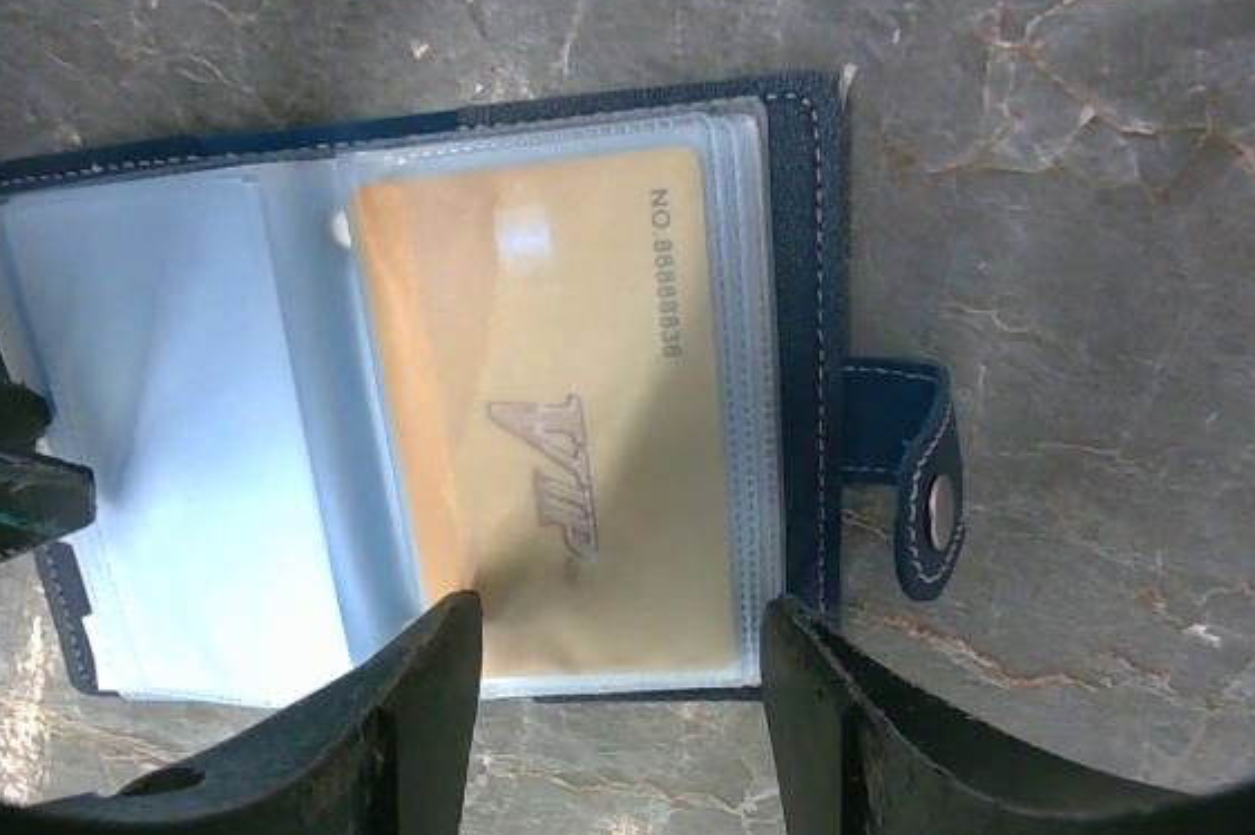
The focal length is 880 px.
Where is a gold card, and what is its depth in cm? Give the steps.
Pixel: (541, 306)
Endpoints: (525, 165), (571, 672)
Apparent size = sqrt((571 - 525)^2 + (672 - 165)^2) = 509 px
Physical size ≈ 8.5 cm
Distance from the camera = focal length * physical size / apparent size = 880 * 8.5 / 509 = 14.7 cm
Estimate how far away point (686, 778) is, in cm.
17.3
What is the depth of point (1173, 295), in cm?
13.2
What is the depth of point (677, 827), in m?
0.18
